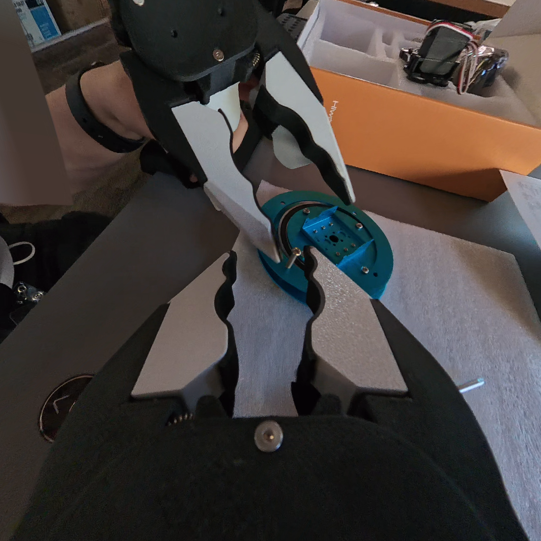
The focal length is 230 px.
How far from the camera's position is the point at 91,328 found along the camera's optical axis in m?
0.160

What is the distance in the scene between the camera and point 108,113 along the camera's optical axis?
0.192m

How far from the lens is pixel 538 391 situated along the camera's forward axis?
6.74 inches

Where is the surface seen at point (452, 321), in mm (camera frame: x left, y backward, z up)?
(-152, -194, -43)

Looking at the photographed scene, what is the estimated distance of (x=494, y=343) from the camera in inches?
7.41

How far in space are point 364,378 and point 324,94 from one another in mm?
273

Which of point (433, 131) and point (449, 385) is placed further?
point (433, 131)

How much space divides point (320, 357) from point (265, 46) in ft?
0.577

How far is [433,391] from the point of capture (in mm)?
62

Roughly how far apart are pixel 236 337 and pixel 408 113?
272 mm

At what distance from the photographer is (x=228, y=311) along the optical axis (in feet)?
0.355

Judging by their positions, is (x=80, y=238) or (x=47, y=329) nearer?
(x=47, y=329)

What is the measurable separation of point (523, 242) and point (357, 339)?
1.048 feet

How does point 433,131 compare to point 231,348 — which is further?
point 433,131

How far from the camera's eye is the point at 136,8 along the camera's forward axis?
11.8cm

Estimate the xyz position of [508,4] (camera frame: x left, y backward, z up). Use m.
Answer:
(-0.846, -0.835, 0.943)

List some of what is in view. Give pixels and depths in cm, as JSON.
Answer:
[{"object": "round black grommet", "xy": [62, 404], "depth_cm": 13.6}, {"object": "disc", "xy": [377, 280], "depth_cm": 18.0}, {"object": "orange box", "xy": [416, 134], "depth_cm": 25.1}]

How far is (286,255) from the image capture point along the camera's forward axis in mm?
178
